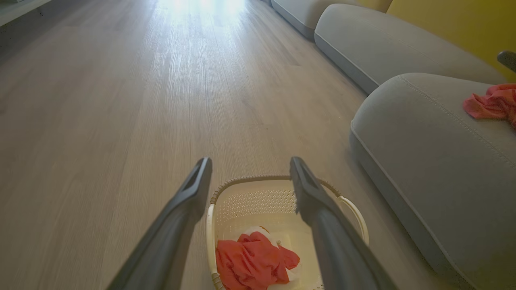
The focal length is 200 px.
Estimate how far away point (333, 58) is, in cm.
141.1
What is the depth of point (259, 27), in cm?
180.0
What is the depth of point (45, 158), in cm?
54.0
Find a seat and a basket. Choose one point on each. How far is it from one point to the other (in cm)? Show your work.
Seat: pixel (423, 137), depth ≈ 48.2 cm
Basket: pixel (250, 201), depth ≈ 47.9 cm
Difference across the image ≈ 46.0 cm
Depth difference = 48.2 - 47.9 = 0.3 cm
Straight-line distance = √(difference across the image² + depth difference²) = √(46.0² + 0.3²) = 46.0 cm
